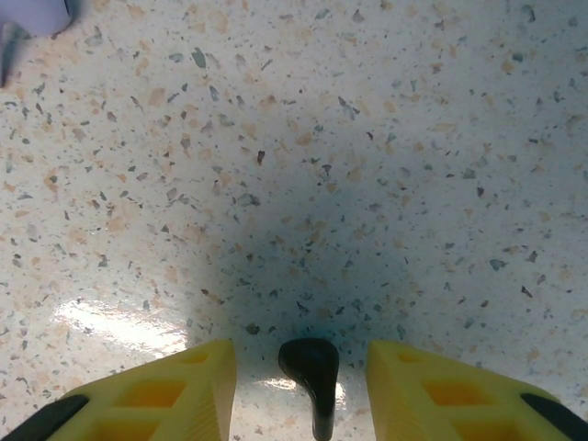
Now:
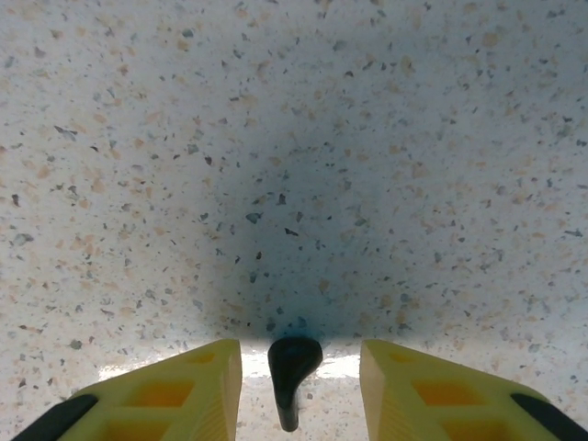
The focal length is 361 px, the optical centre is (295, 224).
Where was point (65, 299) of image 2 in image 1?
[265, 279]
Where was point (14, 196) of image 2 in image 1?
[261, 152]
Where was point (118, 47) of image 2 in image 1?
[443, 43]
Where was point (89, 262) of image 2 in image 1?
[309, 250]
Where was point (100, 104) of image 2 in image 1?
[397, 93]
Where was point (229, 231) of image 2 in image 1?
[468, 269]
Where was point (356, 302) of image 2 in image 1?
[558, 383]
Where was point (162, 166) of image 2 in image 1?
[431, 180]
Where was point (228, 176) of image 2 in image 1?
[492, 215]
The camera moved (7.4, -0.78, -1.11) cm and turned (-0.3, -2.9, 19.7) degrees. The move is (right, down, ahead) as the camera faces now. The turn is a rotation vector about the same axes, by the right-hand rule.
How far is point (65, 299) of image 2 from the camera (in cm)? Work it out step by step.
Match in image 1: (265, 279)
Lens distortion: small
Without the rotation = (265, 279) rotated by (0.3, 2.9, -19.7) degrees = (303, 281)
Disparity in x = 303 − 65 = 238 px
Pixels from centre = 303 − 295 = 8 px
Depth = (focal length × move right − pixels from centre × move ahead) / disparity = (361 × 7.4 − 8 × (-1.11)) / 238 = (2671.4 − (-8.88)) / 238 = 2680.28 / 238 = 11.3 cm
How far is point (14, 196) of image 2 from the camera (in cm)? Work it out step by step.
Match in image 1: (261, 152)
Lens distortion: small
Without the rotation = (261, 152) rotated by (0.3, 2.9, -19.7) degrees = (257, 163)
Disparity in x = 257 − 14 = 243 px
Pixels from centre = 257 − 295 = -38 px
Depth = (focal length × move right − pixels from centre × move ahead) / disparity = (361 × 7.4 − (-38) × (-1.11)) / 243 = (2671.4 − 42.18) / 243 = 2629.22 / 243 = 10.8 cm
